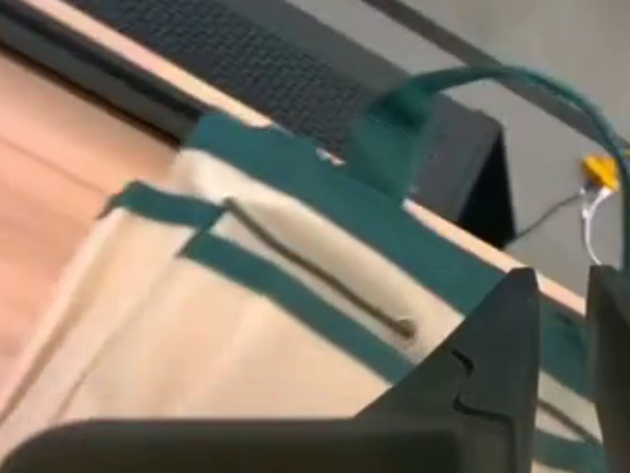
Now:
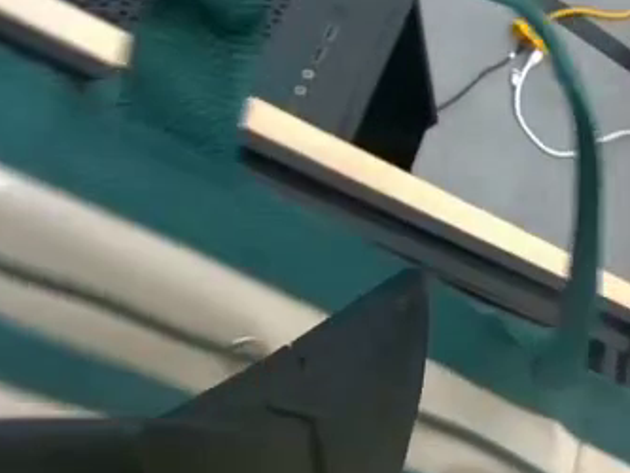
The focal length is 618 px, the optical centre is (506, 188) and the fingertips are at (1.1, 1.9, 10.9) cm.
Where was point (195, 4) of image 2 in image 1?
[393, 105]
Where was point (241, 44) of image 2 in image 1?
[422, 132]
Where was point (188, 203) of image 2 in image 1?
[384, 228]
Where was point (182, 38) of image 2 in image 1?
[382, 128]
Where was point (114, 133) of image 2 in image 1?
[347, 182]
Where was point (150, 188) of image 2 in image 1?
[364, 216]
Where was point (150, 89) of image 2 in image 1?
[363, 161]
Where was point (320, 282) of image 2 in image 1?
[453, 286]
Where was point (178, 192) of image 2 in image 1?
[379, 220]
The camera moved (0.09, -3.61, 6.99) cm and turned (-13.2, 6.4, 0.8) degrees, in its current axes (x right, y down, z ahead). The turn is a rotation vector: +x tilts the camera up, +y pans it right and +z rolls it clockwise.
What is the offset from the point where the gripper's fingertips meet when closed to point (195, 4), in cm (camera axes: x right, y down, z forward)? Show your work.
In image 1: (393, 105)
Lens distortion: small
Corrected for the turn = (393, 105) rotated by (13.2, -6.4, -0.8) degrees = (308, -50)
Shift in x = 308 - 195 = 113 px
Pixels from centre = 308 - 506 = -198 px
Depth = (focal length × move right - pixels from centre × move ahead) / shift = (618 × 0.09 - (-198) × 6.99) / 113 = (55.62 - (-1384.02)) / 113 = 1439.64 / 113 = 12.7 cm
Right of the camera = (x - centre x) × depth / focal length = (195 - 506) × 12.7 / 618 = -6.4 cm
Down from the camera = (y - centre y) × depth / focal length = (4 - 188) × 12.7 / 618 = -3.8 cm
Offset = (right, down, depth) - fingertips = (-6.4, -3.8, 12.7) - (1.1, 1.9, 10.9) = (-7.5, -5.7, 1.8) cm
Between the fingers? no
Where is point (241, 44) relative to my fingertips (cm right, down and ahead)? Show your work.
In image 1: (422, 132)
Lens distortion: small
Corrected for the turn = (422, 132) rotated by (13.2, -6.4, -0.8) degrees = (342, -19)
Shift in x = 342 - 241 = 101 px
Pixels from centre = 342 - 506 = -164 px
Depth = (focal length × move right - pixels from centre × move ahead) / shift = (618 × 0.09 - (-164) × 6.99) / 101 = (55.62 - (-1146.36)) / 101 = 1201.98 / 101 = 11.9 cm
Right of the camera = (x - centre x) × depth / focal length = (241 - 506) × 11.9 / 618 = -5.1 cm
Down from the camera = (y - centre y) × depth / focal length = (44 - 188) × 11.9 / 618 = -2.8 cm
Offset = (right, down, depth) - fingertips = (-5.1, -2.8, 11.9) - (1.1, 1.9, 10.9) = (-6.2, -4.7, 1.0) cm
Between the fingers? no
